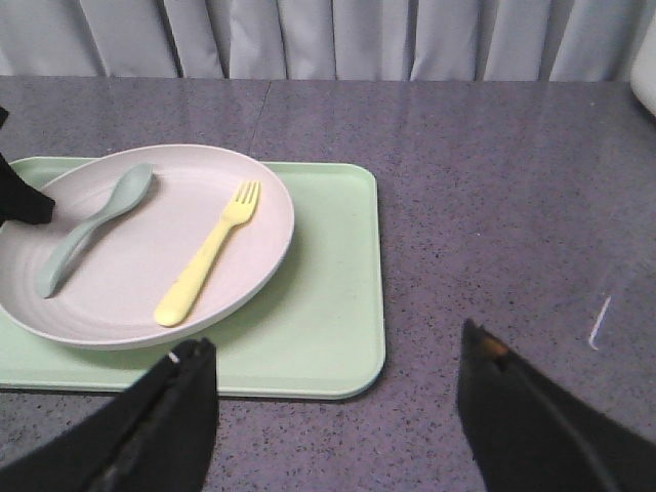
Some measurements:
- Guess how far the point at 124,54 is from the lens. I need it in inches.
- 27.4 in
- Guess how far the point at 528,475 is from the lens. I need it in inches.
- 3.2 in
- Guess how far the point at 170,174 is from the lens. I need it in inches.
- 19.8 in
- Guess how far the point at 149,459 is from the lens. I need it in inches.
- 3.1 in
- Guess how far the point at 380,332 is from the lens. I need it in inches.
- 13.5 in
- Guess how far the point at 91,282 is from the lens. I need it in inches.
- 15.6 in
